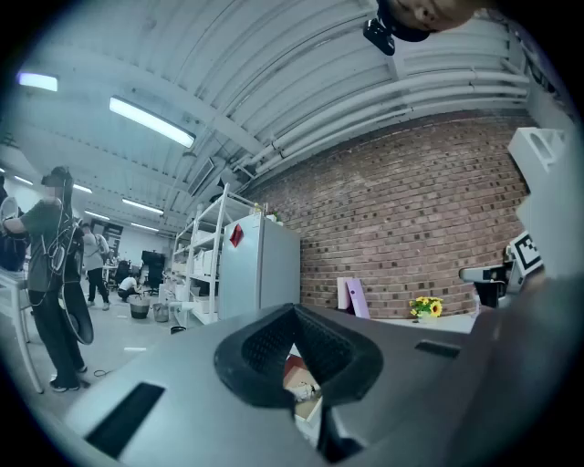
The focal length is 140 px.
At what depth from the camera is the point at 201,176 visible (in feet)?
7.187

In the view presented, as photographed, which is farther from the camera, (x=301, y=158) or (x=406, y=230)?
(x=301, y=158)

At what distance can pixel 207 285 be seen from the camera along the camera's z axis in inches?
81.35

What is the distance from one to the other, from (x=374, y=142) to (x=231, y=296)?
2.010 meters

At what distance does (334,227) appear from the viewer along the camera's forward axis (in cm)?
128.1

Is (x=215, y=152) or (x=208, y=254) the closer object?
(x=208, y=254)

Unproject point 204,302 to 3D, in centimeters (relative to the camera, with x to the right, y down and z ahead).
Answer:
(-96.7, 77.0, 128.6)

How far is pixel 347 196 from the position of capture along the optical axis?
4.156 ft

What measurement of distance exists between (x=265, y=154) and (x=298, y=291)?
65.99 inches

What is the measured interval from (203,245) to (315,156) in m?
1.933

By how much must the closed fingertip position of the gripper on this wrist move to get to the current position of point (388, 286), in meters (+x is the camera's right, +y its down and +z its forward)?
(0.724, 0.357, 0.779)

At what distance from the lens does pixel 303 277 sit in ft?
4.449

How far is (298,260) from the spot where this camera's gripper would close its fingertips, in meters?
1.233

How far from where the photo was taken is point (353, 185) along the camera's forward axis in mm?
1247

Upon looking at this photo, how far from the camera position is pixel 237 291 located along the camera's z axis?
0.942 m

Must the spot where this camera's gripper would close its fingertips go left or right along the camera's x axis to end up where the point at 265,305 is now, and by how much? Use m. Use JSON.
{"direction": "left", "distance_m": 0.197}

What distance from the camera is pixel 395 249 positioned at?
0.916 meters

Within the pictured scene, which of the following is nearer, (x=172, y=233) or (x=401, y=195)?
(x=401, y=195)

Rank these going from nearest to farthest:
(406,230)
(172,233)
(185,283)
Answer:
(406,230) → (185,283) → (172,233)

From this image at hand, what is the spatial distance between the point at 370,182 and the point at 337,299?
1106 mm

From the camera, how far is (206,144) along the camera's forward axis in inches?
72.06

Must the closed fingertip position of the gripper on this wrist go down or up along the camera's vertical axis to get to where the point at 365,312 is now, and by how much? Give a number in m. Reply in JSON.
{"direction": "down", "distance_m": 0.518}

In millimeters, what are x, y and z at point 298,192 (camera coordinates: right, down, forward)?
(82, -501, 1673)

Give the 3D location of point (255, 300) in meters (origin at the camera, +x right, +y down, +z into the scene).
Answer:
(-0.241, 0.440, 0.829)

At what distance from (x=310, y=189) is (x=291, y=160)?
0.635 m

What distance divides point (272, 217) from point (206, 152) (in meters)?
2.051

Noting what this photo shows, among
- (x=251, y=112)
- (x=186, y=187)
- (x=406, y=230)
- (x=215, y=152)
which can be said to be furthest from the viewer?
(x=186, y=187)
